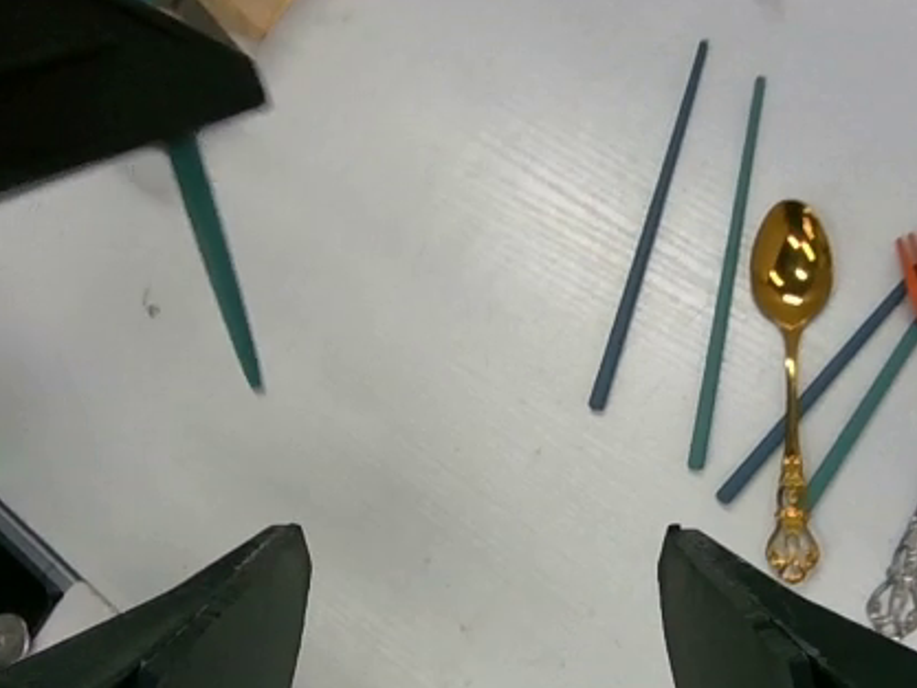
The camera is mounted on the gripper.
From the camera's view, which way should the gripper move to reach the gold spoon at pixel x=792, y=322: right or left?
right

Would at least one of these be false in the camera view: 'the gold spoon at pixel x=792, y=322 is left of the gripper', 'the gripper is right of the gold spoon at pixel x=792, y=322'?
yes

